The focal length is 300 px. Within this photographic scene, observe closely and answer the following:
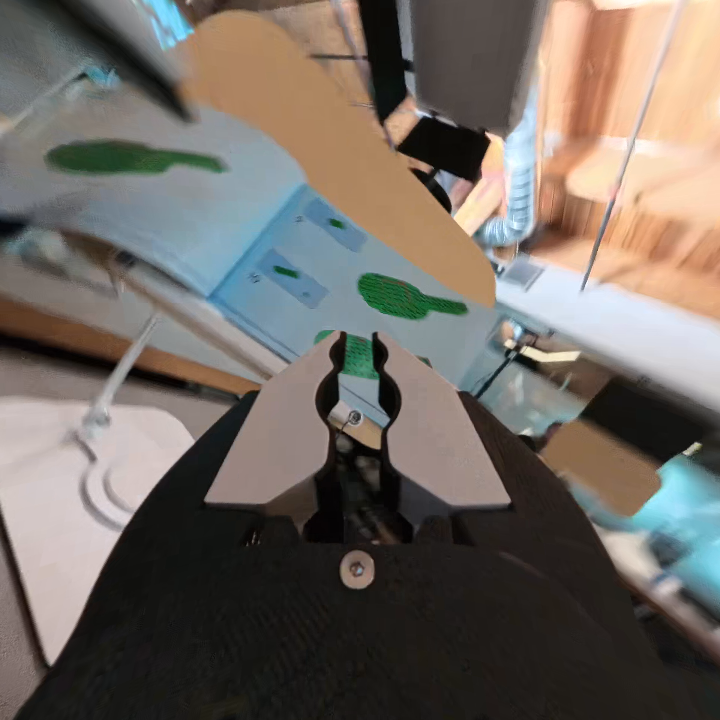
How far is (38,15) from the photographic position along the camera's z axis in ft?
0.361

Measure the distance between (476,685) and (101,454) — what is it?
12.61 inches

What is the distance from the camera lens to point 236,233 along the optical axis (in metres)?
0.223

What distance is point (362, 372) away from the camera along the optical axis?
0.259 m

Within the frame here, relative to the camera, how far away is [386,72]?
0.488m

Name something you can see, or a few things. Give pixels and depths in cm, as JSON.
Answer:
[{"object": "booklet", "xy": [272, 241], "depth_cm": 23.6}]

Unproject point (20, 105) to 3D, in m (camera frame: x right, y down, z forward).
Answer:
(-0.130, -0.098, 0.116)

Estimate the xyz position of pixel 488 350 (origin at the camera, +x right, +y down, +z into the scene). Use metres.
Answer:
(1.598, -0.124, 3.769)

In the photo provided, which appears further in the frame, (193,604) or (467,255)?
(467,255)

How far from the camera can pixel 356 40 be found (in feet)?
10.599

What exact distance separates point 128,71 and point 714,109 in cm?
324.5

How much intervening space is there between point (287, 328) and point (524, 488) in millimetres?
200

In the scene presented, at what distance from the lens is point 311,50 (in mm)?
3876

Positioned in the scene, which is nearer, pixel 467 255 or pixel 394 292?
pixel 394 292

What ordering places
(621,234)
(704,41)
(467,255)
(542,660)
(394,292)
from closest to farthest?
(542,660)
(394,292)
(467,255)
(704,41)
(621,234)

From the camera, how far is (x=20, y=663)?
0.142 m

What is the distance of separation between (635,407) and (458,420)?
4.538 feet

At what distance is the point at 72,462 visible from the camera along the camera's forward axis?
23.6 centimetres
